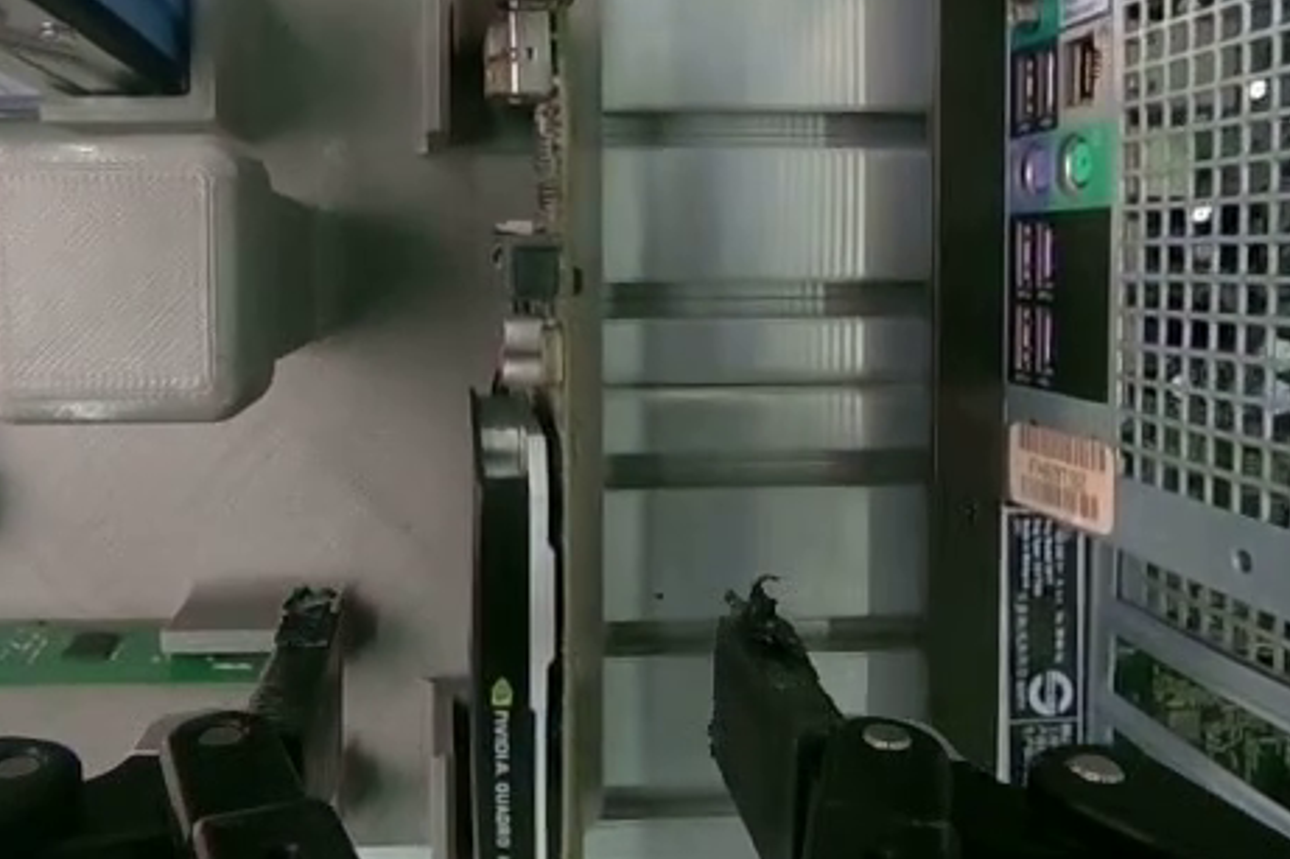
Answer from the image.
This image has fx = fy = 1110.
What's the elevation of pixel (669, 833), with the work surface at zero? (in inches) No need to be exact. 0 in.
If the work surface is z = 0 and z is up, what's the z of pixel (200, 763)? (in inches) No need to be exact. 6 in.
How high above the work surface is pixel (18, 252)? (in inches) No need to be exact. 6 in.
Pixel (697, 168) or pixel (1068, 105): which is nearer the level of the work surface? Pixel (697, 168).
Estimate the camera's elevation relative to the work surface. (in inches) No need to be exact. 10 in.
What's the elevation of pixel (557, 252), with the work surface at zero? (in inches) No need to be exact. 3 in.
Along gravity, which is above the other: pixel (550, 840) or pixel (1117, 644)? Pixel (550, 840).
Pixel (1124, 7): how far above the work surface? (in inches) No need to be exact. 2 in.
